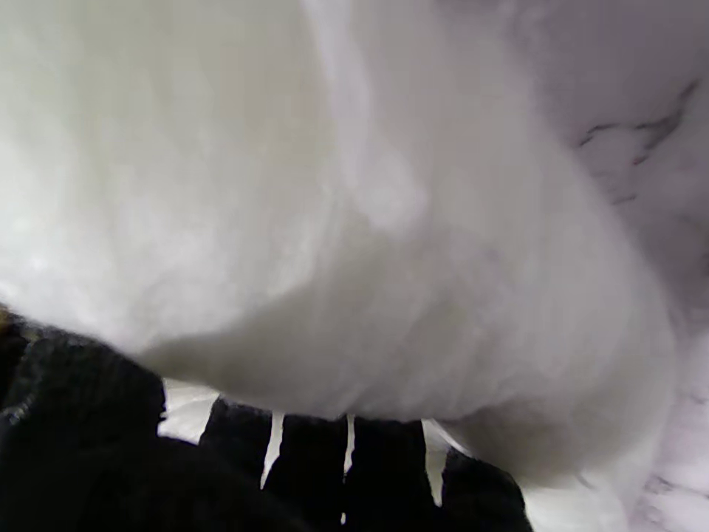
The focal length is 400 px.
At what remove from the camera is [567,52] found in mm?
108

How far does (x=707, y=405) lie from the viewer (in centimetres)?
14.8

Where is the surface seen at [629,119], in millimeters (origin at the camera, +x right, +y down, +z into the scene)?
(68, -37, 111)

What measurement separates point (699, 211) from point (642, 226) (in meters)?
0.012

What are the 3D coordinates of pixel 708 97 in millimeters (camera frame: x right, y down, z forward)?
(80, -38, 103)

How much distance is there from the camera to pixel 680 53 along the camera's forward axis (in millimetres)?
100

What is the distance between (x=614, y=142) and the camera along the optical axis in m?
0.115

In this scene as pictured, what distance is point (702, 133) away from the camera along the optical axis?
0.107 m

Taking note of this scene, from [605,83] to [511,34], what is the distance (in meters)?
0.026

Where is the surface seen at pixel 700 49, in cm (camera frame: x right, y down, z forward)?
(7.5, -4.7, 9.9)

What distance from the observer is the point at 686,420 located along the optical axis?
0.155 metres

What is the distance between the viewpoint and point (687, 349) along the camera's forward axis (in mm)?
139

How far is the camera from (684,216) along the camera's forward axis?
0.388 feet

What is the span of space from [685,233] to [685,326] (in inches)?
1.31

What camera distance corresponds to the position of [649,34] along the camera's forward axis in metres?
0.100

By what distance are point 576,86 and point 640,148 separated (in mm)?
23
